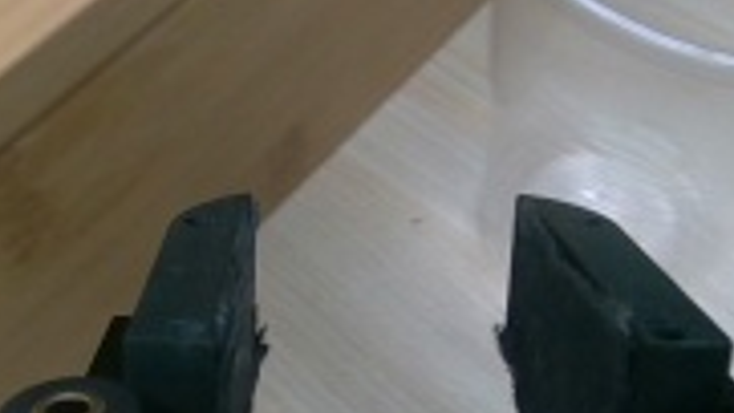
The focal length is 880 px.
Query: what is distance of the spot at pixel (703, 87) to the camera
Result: Approx. 4.3 inches
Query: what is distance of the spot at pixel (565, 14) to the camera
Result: Approx. 4.3 inches
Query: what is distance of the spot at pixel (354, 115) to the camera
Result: Approx. 7.9 inches
